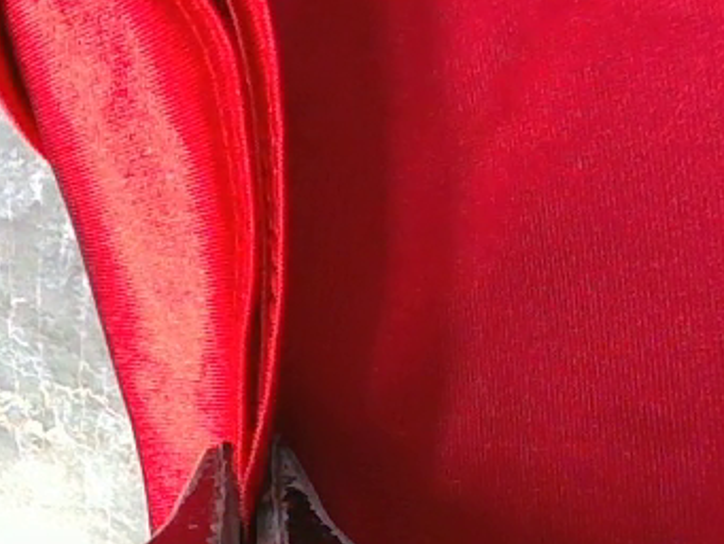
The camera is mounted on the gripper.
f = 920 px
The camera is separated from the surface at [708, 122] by 11.0 cm.
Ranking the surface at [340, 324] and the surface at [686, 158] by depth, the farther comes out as the surface at [340, 324].
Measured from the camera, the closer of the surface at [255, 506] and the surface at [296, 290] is the surface at [255, 506].
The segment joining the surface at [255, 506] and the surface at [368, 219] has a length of 4.5 cm.
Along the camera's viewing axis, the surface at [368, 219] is 13.5 cm out.
